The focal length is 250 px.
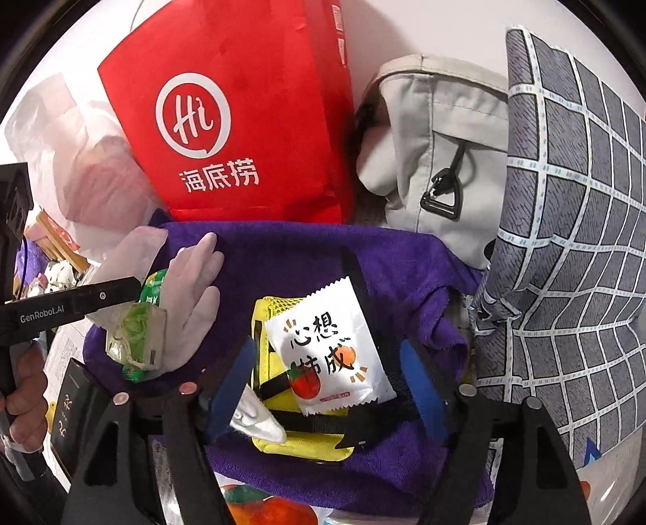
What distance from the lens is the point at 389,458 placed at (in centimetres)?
11.1

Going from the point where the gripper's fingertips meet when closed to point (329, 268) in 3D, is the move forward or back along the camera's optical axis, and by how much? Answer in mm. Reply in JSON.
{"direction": "forward", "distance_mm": 96}

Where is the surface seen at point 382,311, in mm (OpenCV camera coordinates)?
(43, 29, 193)

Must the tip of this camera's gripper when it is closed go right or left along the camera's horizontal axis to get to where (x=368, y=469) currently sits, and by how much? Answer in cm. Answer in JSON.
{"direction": "right", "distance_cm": 2.2}

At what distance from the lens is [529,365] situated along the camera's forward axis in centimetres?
13.0

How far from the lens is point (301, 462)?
0.407ft

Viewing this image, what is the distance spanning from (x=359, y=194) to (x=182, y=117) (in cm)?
18.9

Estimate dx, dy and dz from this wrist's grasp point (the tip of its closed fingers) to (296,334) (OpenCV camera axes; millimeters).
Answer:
(-19, -4, 3)

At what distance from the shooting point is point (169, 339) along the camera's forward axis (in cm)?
18.0

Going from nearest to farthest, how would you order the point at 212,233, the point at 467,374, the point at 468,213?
the point at 467,374
the point at 468,213
the point at 212,233

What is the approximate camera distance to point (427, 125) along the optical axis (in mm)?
148

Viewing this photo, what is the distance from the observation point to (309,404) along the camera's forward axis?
12.3 centimetres

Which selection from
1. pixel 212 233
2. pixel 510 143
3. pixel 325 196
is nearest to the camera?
pixel 510 143

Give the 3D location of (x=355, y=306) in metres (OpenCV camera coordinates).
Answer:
(0.013, 0.016, 0.119)

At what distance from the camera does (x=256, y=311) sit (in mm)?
160

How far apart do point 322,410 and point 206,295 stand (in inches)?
5.96

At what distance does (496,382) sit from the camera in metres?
0.121

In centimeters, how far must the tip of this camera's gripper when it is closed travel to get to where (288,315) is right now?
2.8

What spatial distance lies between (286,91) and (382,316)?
0.601ft

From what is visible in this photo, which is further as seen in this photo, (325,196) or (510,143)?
(325,196)

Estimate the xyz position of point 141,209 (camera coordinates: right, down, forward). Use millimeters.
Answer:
(-251, -87, 258)

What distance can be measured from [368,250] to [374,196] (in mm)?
68

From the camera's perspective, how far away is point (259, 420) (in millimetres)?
113

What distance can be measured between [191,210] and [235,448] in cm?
24.9

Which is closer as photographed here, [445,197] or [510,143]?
[510,143]

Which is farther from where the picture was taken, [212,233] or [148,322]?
[212,233]

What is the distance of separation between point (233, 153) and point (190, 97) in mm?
66
